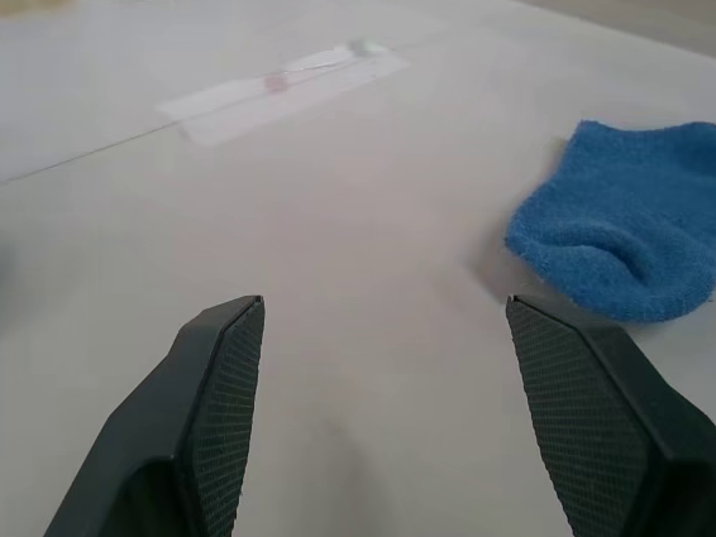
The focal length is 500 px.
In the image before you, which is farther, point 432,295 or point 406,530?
point 432,295

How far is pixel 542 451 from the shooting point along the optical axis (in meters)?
0.087

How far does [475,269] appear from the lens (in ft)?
0.610

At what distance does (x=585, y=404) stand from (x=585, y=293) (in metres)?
0.111

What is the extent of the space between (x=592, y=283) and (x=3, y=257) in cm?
21.4

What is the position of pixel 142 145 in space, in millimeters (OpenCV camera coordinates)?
(-106, -61, 242)

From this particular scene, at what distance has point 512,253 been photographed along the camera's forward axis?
193 mm

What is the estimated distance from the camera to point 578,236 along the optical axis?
191mm

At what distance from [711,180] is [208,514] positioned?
26.3 centimetres

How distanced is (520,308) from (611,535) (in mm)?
42

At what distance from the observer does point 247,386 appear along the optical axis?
83 millimetres

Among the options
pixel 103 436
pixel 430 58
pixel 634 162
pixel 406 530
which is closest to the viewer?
pixel 103 436

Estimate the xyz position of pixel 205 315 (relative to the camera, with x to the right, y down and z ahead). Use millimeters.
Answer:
(-27, 8, 86)

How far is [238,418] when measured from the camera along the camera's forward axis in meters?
0.077

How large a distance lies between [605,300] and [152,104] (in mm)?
247

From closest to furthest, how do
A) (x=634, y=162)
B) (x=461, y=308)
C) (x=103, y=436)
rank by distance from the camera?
(x=103, y=436)
(x=461, y=308)
(x=634, y=162)

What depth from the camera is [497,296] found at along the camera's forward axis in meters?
0.176

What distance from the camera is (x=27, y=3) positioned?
1.204ft

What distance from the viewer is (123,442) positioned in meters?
0.059

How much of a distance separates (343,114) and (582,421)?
235 millimetres

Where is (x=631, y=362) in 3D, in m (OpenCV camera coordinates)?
(0.038, 0.013, 0.071)

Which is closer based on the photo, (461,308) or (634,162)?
(461,308)
